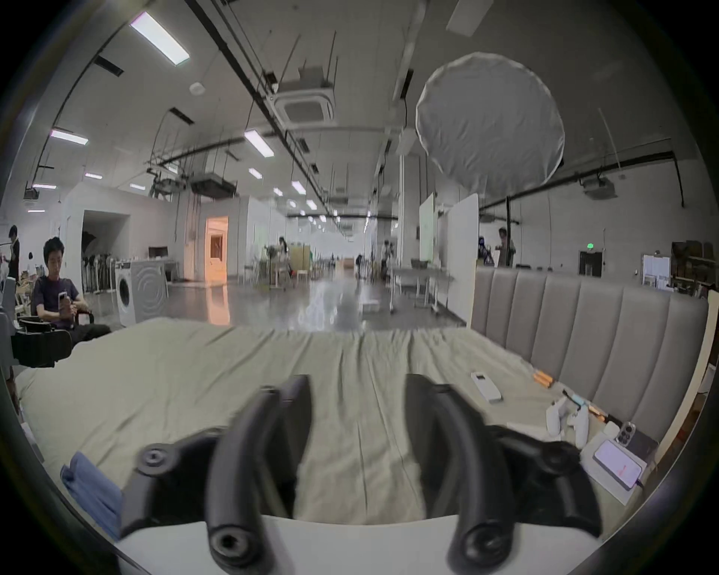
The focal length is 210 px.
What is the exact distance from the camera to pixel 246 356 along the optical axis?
2.255 ft

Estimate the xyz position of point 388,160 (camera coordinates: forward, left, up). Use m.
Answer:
(6.373, -0.977, 4.329)

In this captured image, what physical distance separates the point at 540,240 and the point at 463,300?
22.751 feet

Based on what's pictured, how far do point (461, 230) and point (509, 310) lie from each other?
8.285 feet

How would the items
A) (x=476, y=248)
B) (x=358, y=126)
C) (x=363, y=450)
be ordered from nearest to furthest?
(x=363, y=450), (x=476, y=248), (x=358, y=126)

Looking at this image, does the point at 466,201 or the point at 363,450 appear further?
the point at 466,201

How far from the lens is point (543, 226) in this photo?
6.008 m

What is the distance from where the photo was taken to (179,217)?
536.3 cm

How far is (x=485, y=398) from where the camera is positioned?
46.9 cm

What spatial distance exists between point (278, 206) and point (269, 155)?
10.664 ft

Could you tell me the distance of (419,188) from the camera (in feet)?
18.901

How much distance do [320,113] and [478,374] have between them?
3.930m

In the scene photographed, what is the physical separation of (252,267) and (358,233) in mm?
3956

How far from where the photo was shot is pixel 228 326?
38.63 inches

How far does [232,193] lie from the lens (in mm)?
6139

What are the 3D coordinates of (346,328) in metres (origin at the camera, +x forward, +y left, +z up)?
(2.634, 0.166, -0.505)

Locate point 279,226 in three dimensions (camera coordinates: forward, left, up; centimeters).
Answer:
(726.9, 297.0, 225.6)

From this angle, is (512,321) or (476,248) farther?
(476,248)

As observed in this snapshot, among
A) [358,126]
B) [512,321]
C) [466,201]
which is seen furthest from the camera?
[358,126]

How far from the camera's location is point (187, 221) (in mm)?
5565

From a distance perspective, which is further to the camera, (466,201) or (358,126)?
(358,126)

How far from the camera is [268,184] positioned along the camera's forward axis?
7065 millimetres

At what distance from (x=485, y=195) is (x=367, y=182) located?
773.5cm
